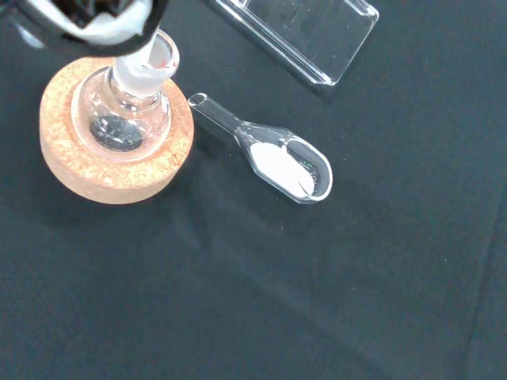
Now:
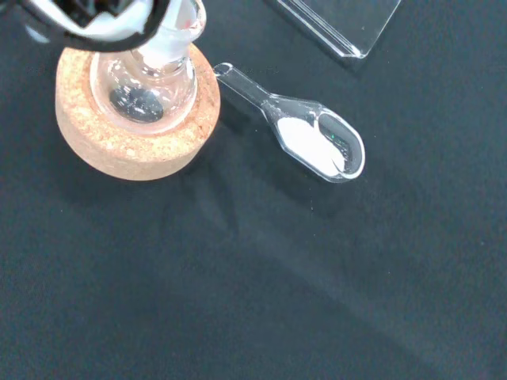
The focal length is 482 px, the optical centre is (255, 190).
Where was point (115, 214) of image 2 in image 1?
[94, 236]
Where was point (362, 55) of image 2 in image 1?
[333, 82]
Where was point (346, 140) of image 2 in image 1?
[314, 164]
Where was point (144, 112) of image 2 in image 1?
[122, 142]
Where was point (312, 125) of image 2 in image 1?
[282, 151]
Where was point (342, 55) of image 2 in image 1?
[314, 82]
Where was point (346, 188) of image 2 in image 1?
[316, 208]
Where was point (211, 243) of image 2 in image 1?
[185, 262]
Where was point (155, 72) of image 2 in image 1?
[133, 105]
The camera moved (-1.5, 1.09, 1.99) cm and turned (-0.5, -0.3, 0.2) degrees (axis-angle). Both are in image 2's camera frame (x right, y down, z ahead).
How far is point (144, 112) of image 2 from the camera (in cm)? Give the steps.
In image 1: (122, 142)
Lens distortion: small
Corrected for the turn = (122, 142) rotated by (0.5, 0.3, -0.2) degrees = (124, 138)
Disparity in y = 138 - 112 = 26 px
Pixels from centre = 138 - 190 = -52 px
Depth = (focal length × move down - pixels from centre × move ahead) / disparity = (482 × 1.09 - (-52) × 1.99) / 26 = (525.38 - (-103.48)) / 26 = 628.86 / 26 = 24.2 cm
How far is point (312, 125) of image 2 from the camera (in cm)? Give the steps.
In image 1: (282, 151)
Lens distortion: small
Corrected for the turn = (282, 151) rotated by (0.5, 0.3, -0.2) degrees = (284, 147)
Disparity in x = 284 - 312 = -28 px
Pixels from centre = 284 - 255 = 29 px
Depth = (focal length × move right - pixels from centre × move ahead) / disparity = (482 × (-1.5) - 29 × 1.99) / (-28) = (-723 - 57.71) / (-28) = -780.71 / (-28) = 27.9 cm
